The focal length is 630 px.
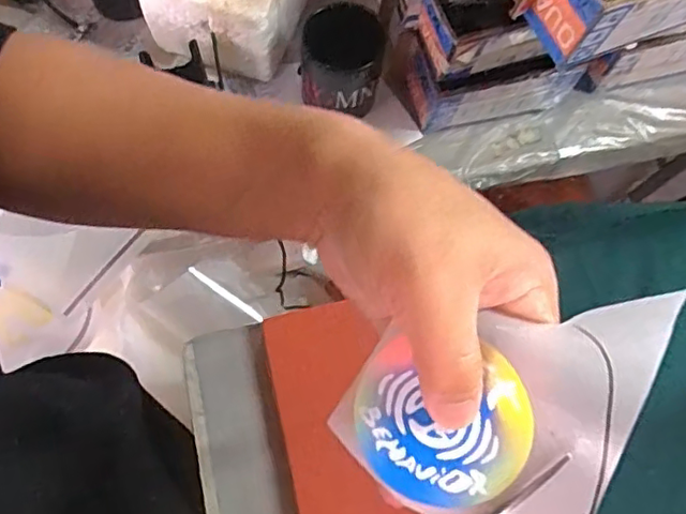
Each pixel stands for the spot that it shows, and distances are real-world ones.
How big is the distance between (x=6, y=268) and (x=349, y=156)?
0.431m

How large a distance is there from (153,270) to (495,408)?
59.5cm

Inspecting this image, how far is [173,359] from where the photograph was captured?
2.618ft

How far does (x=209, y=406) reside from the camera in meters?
0.463

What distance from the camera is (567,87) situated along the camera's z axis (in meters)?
0.642

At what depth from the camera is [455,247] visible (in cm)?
22.1

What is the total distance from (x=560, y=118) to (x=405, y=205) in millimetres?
526

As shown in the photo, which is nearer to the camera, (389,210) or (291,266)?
(389,210)

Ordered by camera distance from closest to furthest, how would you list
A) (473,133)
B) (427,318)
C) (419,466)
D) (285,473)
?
(427,318)
(419,466)
(285,473)
(473,133)

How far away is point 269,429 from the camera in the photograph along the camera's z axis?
0.453 meters

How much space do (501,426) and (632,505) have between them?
0.899 ft

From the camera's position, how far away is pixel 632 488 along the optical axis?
17.66 inches

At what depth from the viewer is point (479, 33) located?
0.534 meters

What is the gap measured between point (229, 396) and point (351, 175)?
27.8 centimetres

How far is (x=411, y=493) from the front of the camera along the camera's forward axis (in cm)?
23.4

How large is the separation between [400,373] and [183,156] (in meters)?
0.126

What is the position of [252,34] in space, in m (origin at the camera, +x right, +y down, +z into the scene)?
(-0.089, -0.218, 0.599)

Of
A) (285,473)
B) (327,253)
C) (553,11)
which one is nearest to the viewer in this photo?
(327,253)

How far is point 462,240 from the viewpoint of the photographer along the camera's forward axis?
22.5 cm

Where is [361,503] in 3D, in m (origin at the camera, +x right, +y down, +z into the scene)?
(0.011, 0.165, 0.437)

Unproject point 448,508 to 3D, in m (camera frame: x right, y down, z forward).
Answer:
(0.036, 0.088, 0.231)

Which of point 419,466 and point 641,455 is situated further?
point 641,455

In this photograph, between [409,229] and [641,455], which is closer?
[409,229]
